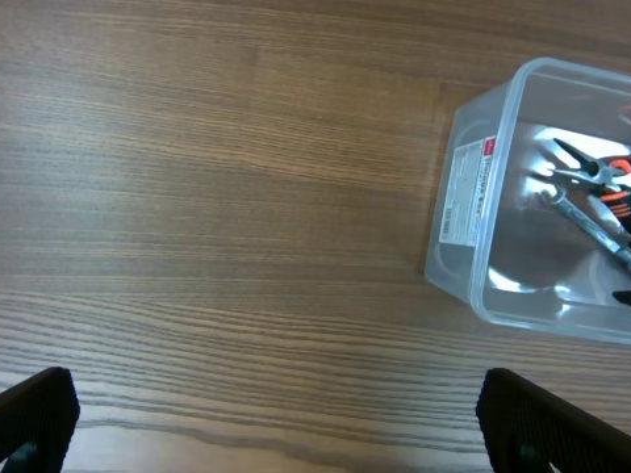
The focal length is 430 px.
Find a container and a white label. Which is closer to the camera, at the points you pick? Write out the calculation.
Container: pixel (514, 260), depth ≈ 40.1 cm
White label: pixel (473, 155), depth ≈ 33.1 cm
Comparison: 33.1 < 40.1
Closer to the camera: white label
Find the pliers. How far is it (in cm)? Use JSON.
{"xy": [623, 197], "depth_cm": 39.4}
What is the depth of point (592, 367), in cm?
42.4
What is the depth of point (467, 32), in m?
0.38
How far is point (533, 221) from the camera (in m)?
0.40
